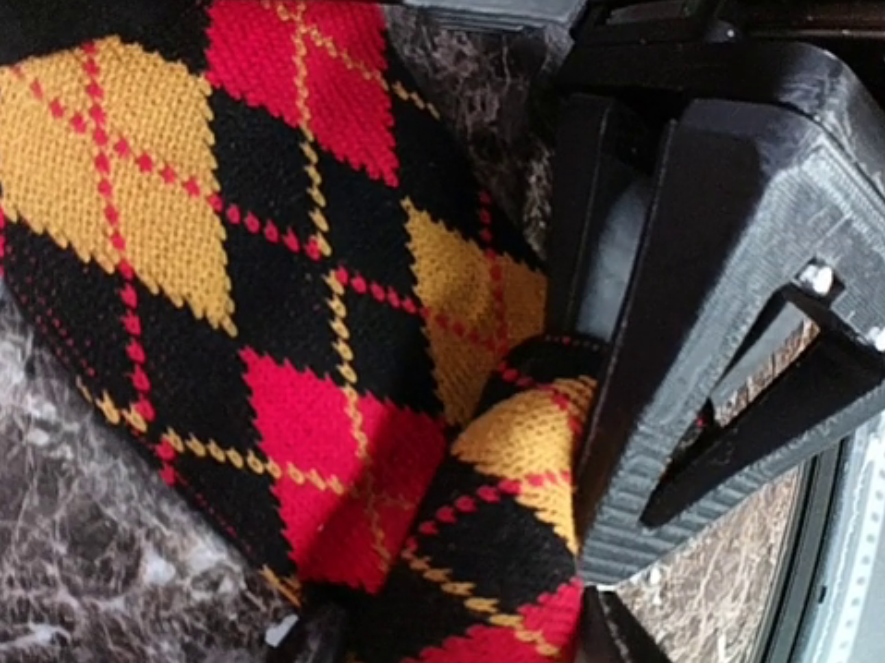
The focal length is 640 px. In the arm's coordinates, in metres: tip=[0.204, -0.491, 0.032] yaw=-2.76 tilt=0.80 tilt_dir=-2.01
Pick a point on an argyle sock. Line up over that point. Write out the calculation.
Argyle sock: at (217, 194)
Spot straight below the gripper: (464, 624)
Error right in the picture ~ -0.034 m
Error up in the picture ~ 0.068 m
Picture right, in the arm's axes = (cos(yaw), sin(yaw)) = (cos(-2.76), sin(-2.76)) = (-0.928, -0.372)
Picture up, in the arm's axes = (-sin(yaw), cos(yaw)) = (0.372, -0.928)
Move = error right * picture right + error up * picture up = -0.034 * (-0.928, -0.372) + 0.068 * (0.372, -0.928) = (0.057, -0.050) m
Goal = tip + move = (0.204, -0.491) + (0.057, -0.050) = (0.261, -0.541) m
Length of the move = sqrt(0.057**2 + (-0.050)**2) = 0.076 m
Lined up before the move (within 0.02 m)? 0.076 >= 0.02, so no
